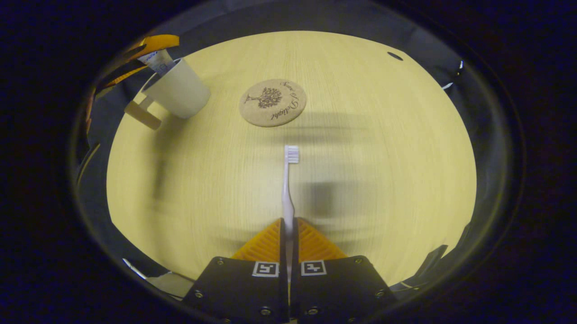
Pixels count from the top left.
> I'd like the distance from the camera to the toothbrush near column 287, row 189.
15.5 centimeters
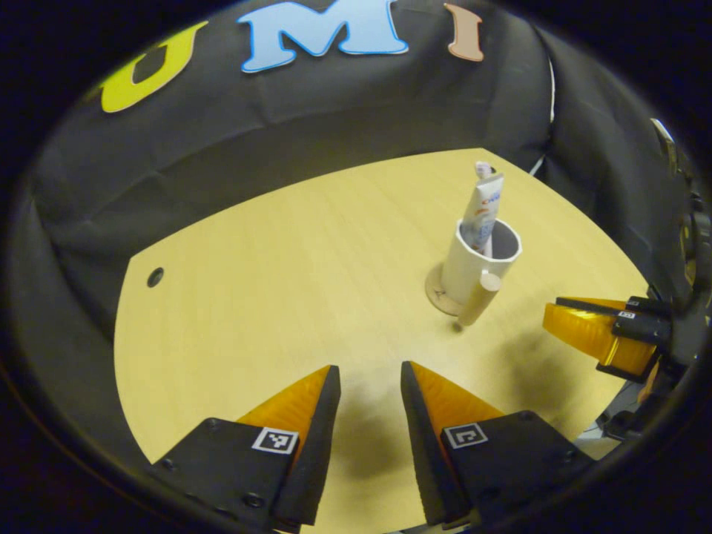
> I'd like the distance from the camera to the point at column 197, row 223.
60.0 centimeters
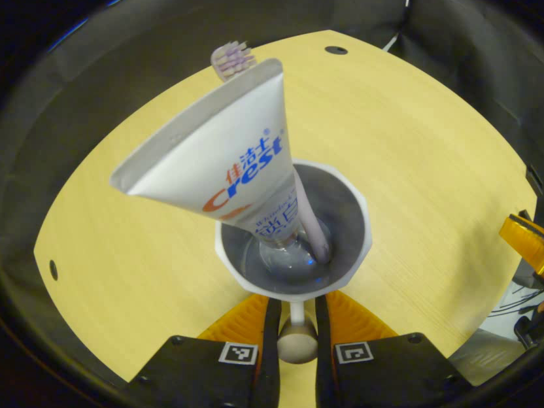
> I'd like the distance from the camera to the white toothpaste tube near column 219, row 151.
4.7 centimeters
